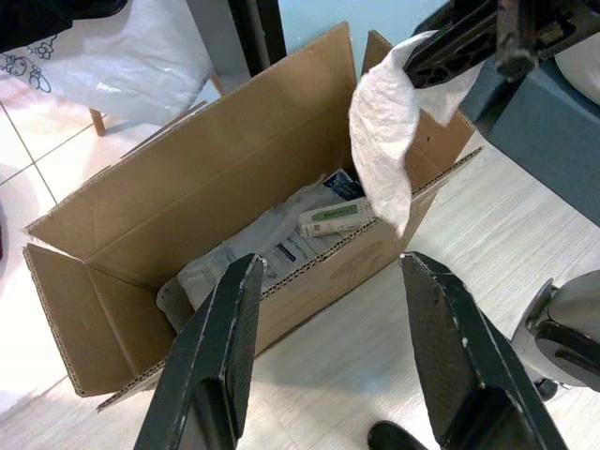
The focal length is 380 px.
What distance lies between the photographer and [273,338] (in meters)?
0.64

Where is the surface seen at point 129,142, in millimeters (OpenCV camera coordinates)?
(-423, -193, 925)

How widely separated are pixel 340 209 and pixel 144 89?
1.326 ft

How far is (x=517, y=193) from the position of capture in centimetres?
77.0

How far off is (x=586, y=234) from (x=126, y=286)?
82.1cm

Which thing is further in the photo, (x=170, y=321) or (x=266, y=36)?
(x=170, y=321)

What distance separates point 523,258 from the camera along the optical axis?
72.4 cm

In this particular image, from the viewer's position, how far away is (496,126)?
79.5cm

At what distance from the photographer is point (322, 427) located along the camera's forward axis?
2.093 feet

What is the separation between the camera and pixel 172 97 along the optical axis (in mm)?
695

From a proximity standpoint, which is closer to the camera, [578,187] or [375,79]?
[375,79]

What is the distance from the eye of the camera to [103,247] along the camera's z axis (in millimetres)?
454

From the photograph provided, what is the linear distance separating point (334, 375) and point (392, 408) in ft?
0.36

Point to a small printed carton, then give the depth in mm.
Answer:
(333, 217), 602 mm

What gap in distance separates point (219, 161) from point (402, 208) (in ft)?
0.89

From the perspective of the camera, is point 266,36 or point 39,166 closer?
point 266,36

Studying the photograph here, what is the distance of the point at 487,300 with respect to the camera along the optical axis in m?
0.70

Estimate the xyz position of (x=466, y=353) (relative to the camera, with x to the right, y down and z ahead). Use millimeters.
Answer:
(29, 24, 69)
